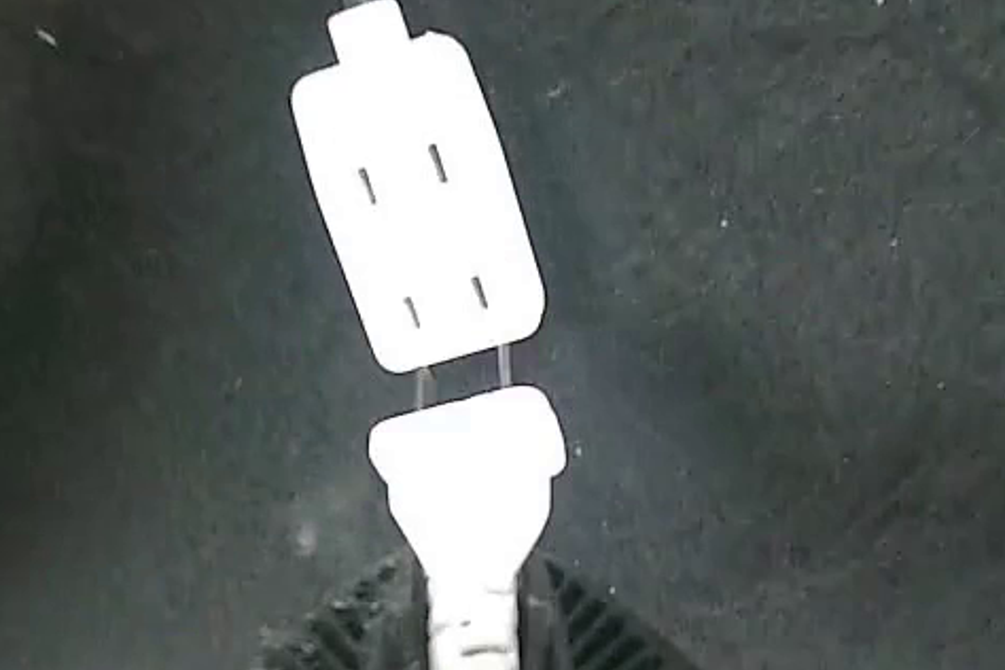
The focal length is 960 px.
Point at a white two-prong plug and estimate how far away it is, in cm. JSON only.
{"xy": [467, 463], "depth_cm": 12.2}
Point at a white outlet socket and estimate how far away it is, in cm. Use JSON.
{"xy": [414, 206], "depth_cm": 15.1}
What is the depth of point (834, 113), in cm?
16.2
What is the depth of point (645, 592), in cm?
20.4
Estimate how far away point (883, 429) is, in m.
0.186
